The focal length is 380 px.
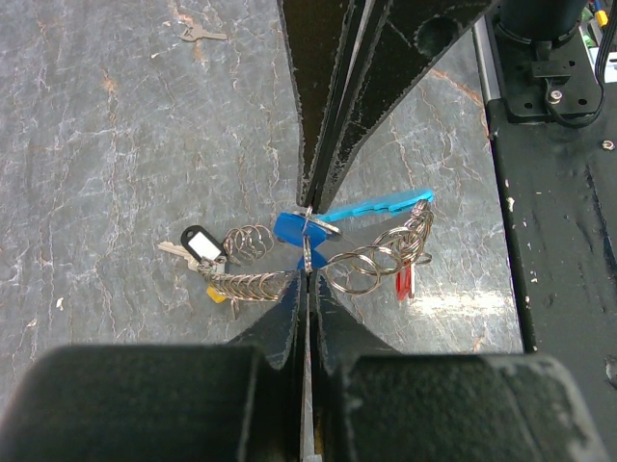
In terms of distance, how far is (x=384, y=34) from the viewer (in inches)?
3.17

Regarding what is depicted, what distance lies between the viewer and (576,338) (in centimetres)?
24.2

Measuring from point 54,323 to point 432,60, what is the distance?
1.107 feet

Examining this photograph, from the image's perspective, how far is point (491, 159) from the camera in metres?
0.30

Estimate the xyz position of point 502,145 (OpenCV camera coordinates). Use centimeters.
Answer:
(15.1, -6.9, 30.0)

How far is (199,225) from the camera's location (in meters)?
0.31

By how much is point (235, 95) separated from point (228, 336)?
22.6 centimetres

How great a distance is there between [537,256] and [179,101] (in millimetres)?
341

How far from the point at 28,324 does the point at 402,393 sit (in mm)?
366

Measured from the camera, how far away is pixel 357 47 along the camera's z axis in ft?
0.28

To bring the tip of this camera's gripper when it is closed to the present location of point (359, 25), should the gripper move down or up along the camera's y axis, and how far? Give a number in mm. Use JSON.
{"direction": "up", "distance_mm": 63}

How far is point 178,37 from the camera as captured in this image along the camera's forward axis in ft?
1.33

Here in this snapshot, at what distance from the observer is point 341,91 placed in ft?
0.32

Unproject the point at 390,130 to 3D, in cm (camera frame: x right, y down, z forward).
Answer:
(6.6, -8.7, 32.3)

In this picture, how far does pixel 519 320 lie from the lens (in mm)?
254

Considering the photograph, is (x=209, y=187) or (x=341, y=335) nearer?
(x=341, y=335)

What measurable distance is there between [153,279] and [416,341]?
20.7 cm

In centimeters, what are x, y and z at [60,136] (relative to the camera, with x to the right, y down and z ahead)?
(-25.5, -9.7, 37.6)

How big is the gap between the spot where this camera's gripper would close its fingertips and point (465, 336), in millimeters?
155

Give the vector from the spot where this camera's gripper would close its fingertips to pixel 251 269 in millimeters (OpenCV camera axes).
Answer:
(-47, 11, 144)

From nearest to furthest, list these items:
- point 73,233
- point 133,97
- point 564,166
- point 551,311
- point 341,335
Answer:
point 341,335, point 551,311, point 564,166, point 73,233, point 133,97

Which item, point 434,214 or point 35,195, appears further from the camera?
point 35,195

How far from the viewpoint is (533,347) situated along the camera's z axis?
244 millimetres

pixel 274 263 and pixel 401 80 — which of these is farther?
pixel 274 263

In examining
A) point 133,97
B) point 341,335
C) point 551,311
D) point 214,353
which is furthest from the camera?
point 133,97

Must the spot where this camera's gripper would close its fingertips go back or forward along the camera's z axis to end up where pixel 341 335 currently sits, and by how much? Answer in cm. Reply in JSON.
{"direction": "back", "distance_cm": 6.4}

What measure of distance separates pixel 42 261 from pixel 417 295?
313mm
